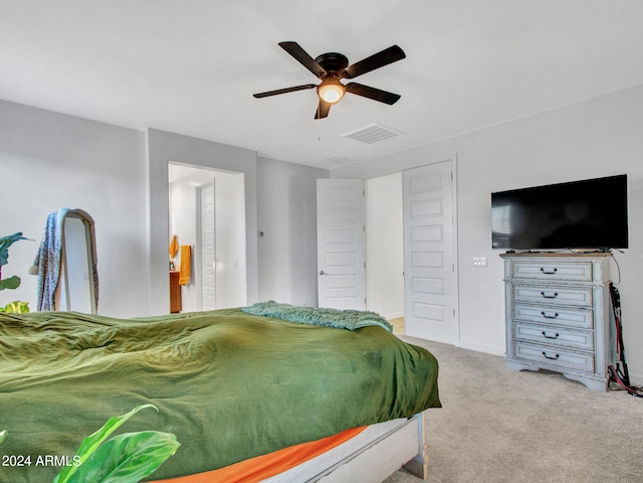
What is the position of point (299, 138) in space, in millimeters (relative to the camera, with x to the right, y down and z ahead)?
(-270, -1288, 4227)

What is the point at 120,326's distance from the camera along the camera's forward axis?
181 centimetres

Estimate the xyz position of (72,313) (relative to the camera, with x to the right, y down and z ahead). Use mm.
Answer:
(-1506, 435, 2047)

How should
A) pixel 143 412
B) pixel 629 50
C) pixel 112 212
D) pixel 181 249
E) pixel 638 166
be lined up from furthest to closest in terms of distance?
pixel 181 249, pixel 112 212, pixel 638 166, pixel 629 50, pixel 143 412

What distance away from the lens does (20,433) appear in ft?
2.68

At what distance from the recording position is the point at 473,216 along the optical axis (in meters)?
4.05

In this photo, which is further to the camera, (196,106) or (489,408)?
(196,106)

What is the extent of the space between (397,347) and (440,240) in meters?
2.99

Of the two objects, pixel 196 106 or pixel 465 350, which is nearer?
pixel 196 106

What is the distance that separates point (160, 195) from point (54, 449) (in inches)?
134

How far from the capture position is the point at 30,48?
231 centimetres

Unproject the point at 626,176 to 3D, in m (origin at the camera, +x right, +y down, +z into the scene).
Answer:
(2.52, -0.54, 2.79)

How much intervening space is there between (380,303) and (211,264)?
2.91m

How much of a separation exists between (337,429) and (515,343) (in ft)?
8.77

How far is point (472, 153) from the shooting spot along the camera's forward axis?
13.3 ft

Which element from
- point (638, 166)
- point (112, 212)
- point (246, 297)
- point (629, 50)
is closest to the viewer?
point (629, 50)

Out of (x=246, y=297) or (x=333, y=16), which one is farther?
(x=246, y=297)

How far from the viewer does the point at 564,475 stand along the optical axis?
176 centimetres

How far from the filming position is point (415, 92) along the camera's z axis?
9.91ft

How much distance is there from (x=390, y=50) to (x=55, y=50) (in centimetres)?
228

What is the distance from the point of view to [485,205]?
3.96 m

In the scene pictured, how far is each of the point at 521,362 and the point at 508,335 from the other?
0.86 feet

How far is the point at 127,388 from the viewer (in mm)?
1038
